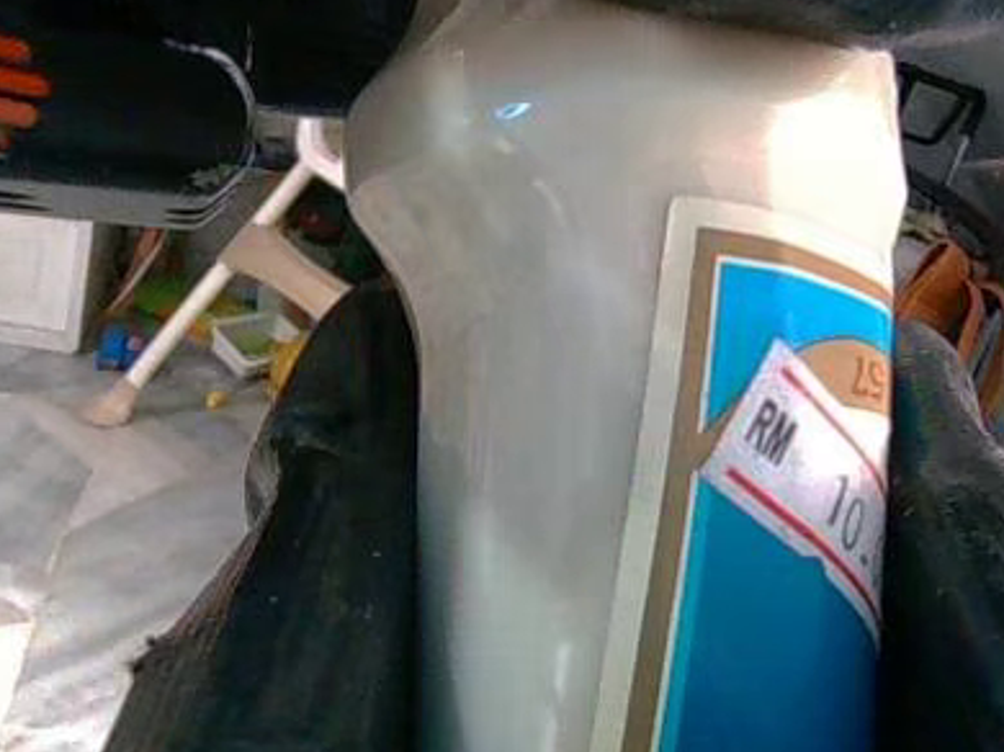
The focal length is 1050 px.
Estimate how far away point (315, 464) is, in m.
0.069
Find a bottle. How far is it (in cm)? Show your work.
Position in the image: (629, 212)
Opposite edges: (420, 479), (881, 479)
Size in pixels = 881 − 420 = 461 px
Actual size ≈ 3.1 cm
Depth = focal length × actual size / size in pixels = 1050 × 3.1 / 461 = 7.1 cm
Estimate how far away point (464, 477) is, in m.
0.069
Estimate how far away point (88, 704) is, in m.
1.014
